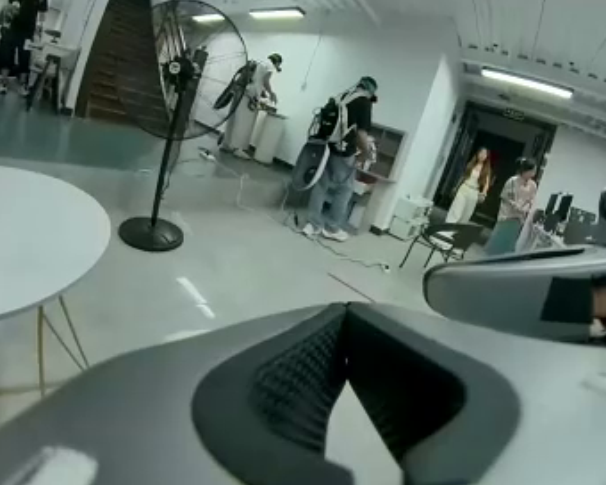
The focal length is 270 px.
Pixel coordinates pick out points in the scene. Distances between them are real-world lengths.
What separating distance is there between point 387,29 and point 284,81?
68.34 inches

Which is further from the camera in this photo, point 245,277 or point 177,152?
point 177,152

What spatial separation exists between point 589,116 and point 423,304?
4.594m

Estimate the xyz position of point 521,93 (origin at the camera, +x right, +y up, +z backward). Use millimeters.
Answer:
(3525, 2266, -3019)

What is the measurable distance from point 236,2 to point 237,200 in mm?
3857

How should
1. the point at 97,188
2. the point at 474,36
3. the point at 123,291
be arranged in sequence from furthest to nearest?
the point at 474,36 > the point at 97,188 > the point at 123,291

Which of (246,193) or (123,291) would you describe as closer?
(123,291)

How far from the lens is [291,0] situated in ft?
9.907

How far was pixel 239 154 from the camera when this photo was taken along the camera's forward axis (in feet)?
11.898

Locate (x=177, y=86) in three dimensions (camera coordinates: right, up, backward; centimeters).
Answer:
(-71.7, 80.5, -126.5)

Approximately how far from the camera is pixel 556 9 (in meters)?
1.138

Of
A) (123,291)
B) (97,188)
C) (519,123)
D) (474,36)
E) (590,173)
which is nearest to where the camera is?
(123,291)

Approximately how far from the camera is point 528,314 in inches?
3.76

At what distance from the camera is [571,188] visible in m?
3.215

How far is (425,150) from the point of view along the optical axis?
314.2cm

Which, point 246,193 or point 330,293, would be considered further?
point 246,193

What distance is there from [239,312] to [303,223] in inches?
54.90

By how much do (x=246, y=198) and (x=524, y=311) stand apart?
2.687m

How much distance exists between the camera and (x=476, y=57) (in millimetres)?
2557

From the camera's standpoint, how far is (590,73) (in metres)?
1.710

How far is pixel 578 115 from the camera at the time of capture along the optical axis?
2.759 meters

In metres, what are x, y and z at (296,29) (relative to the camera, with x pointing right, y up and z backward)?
(-0.208, 3.260, -3.361)

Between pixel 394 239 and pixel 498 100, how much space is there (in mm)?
3104
